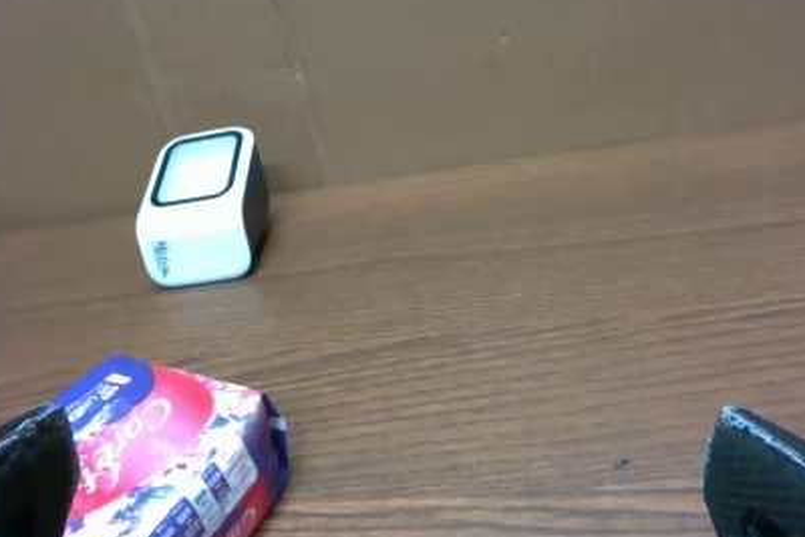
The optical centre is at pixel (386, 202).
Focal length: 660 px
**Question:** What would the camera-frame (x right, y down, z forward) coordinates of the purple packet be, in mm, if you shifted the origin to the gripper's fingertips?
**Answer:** (-96, 76, 184)

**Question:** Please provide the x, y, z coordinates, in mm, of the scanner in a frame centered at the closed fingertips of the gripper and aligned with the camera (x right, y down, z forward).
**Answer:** (-143, -29, 414)

